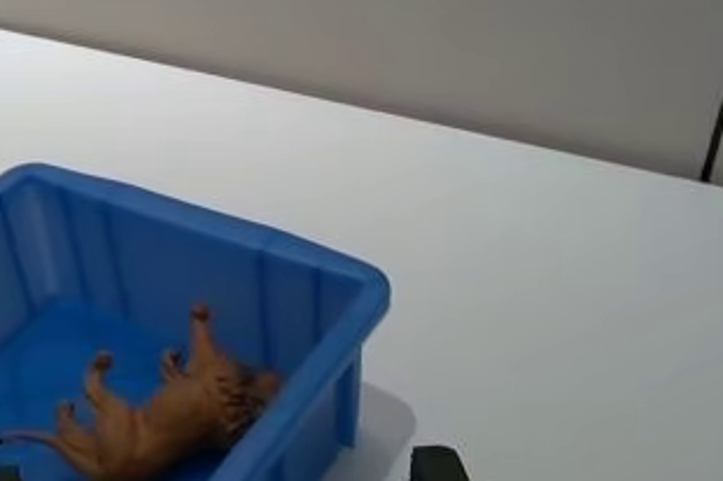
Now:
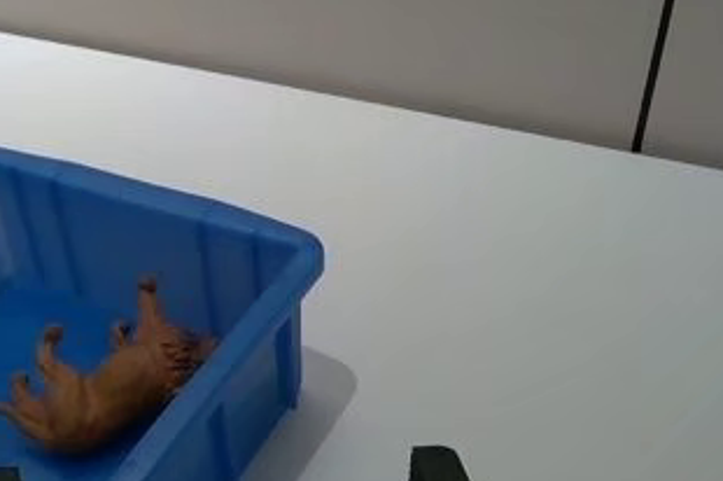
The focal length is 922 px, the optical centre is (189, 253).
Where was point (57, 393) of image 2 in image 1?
[106, 425]
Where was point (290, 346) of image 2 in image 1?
[350, 384]
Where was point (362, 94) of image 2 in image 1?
[416, 113]
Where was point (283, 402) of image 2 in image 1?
[339, 441]
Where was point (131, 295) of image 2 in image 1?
[183, 322]
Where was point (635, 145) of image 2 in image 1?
[704, 175]
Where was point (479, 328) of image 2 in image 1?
[544, 366]
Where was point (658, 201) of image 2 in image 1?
out of view
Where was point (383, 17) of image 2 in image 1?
[442, 35]
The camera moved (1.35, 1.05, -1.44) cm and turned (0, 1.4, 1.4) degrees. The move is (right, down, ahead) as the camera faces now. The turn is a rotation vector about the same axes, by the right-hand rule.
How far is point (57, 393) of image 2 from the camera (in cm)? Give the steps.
Match in image 1: (106, 425)
Lens distortion: small
Corrected for the turn = (106, 425) rotated by (0, -1.4, -1.4) degrees = (87, 428)
Disparity in y = 428 - 393 = 35 px
Pixels from centre = 428 - 253 = 175 px
Depth = (focal length * move down - pixels from centre * move ahead) / disparity = (922 * 1.05 - 175 * (-1.44)) / 35 = (968.1 - (-252)) / 35 = 1220.1 / 35 = 34.9 cm
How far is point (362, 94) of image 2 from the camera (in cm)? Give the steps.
Match in image 1: (416, 113)
Lens distortion: small
Corrected for the turn = (416, 113) rotated by (0, -1.4, -1.4) degrees = (389, 109)
Disparity in x = 389 - 362 = 27 px
Pixels from centre = 389 - 189 = 200 px
Depth = (focal length * move right - pixels from centre * move ahead) / disparity = (922 * 1.35 - 200 * (-1.44)) / 27 = (1244.7 - (-288)) / 27 = 1532.7 / 27 = 56.8 cm
